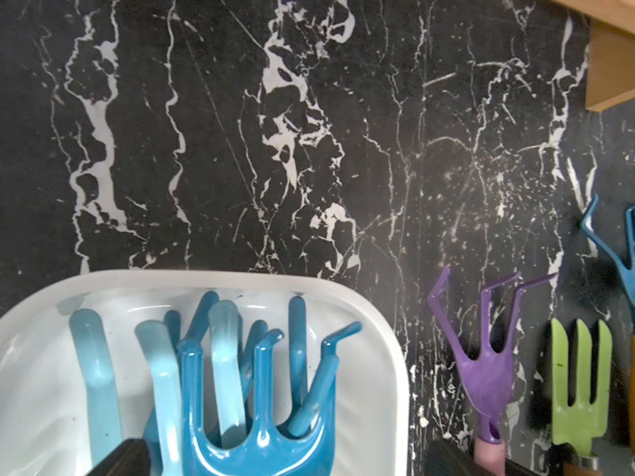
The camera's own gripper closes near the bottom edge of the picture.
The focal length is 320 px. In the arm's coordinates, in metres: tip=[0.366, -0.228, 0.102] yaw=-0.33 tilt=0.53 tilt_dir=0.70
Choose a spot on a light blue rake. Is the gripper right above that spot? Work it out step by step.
Light blue rake: at (160, 392)
Going straight down, the gripper lands at: (263, 402)
Gap right in the picture ≈ -0.040 m
Gap up in the picture ≈ 0.008 m
Picture right, in the arm's axes = (cos(yaw), sin(yaw)) = (cos(-0.33), sin(-0.33)) = (0.946, -0.324)
Picture up, in the arm's axes = (-sin(yaw), cos(yaw)) = (0.324, 0.946)
Move = gap right × picture right + gap up × picture up = -0.040 × (0.946, -0.324) + 0.008 × (0.324, 0.946) = (-0.035, 0.021) m
New position = tip + move = (0.366, -0.228) + (-0.035, 0.021) = (0.331, -0.207) m
Length of the move = √((-0.035)² + 0.021²) = 0.041 m
Lined up (within 0.02 m)? 0.041 ≥ 0.02, so no
